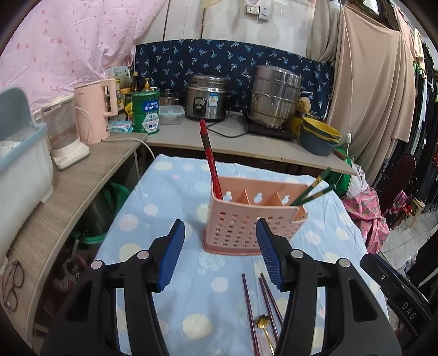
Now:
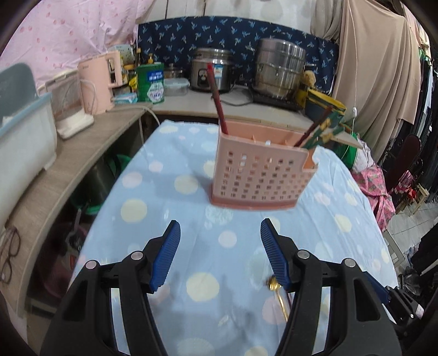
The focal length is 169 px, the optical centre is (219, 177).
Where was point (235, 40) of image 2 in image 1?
[231, 66]
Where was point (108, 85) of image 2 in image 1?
[103, 113]
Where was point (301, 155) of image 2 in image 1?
[291, 211]
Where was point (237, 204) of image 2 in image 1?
[229, 251]
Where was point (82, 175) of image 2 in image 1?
[80, 215]
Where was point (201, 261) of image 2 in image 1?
[196, 304]
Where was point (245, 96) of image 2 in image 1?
[240, 125]
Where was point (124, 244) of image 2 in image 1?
hidden
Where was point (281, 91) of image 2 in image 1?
[276, 120]
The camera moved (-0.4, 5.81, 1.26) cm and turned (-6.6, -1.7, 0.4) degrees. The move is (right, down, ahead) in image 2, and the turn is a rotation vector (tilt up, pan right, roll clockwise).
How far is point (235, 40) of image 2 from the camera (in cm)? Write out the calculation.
Match in image 1: (231, 66)
Lens distortion: too large to triangulate
Estimated depth ≈ 83.3 cm
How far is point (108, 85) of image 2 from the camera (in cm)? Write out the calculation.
Match in image 1: (103, 113)
Lens distortion: too large to triangulate
Estimated depth ≈ 47.7 cm
